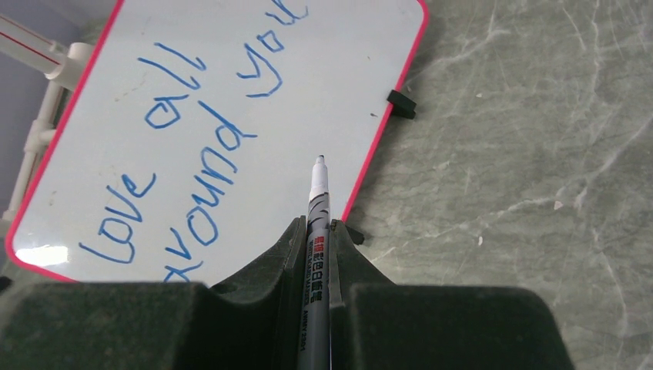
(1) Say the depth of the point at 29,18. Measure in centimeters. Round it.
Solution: 70
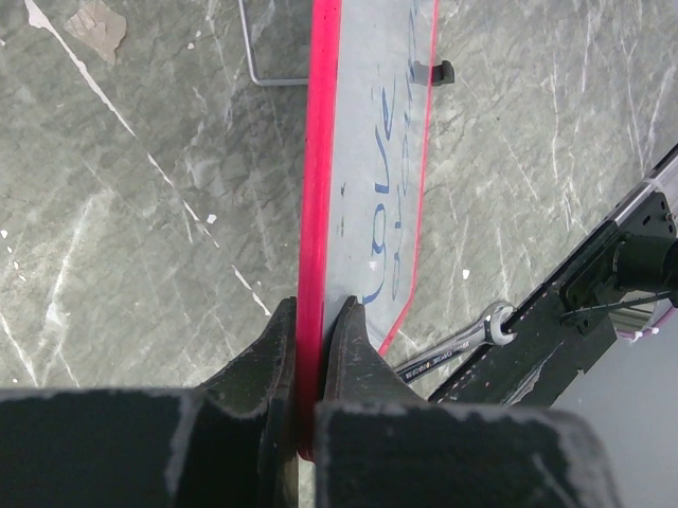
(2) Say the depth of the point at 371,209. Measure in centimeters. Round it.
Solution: 16
